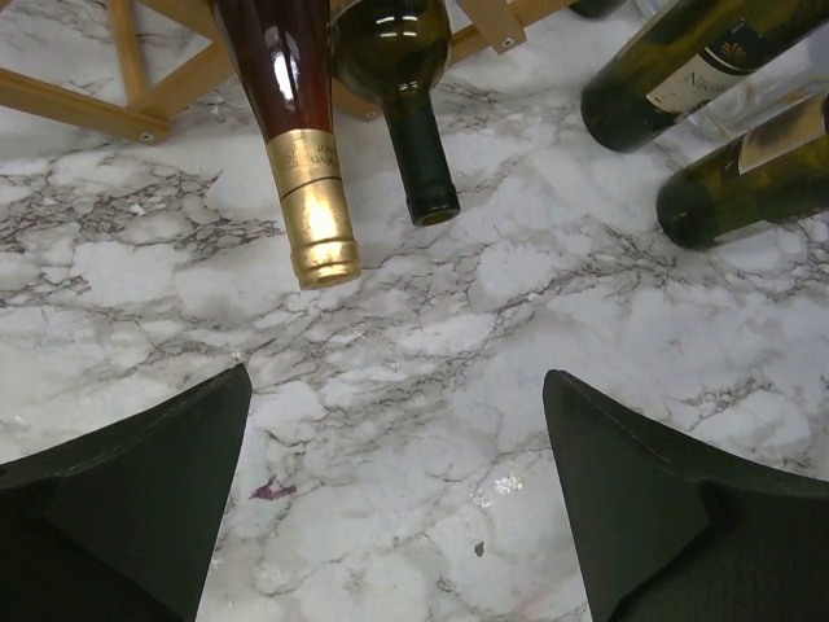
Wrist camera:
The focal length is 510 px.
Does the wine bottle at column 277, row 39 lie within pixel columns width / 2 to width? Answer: No.
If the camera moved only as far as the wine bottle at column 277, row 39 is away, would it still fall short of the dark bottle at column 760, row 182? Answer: Yes.
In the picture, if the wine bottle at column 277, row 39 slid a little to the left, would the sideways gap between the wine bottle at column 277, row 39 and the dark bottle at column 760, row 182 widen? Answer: Yes.
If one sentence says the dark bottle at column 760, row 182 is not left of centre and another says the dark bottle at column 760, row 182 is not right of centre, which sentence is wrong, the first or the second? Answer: The second.
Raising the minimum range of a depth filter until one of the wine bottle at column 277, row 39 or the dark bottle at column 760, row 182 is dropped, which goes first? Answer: The wine bottle.
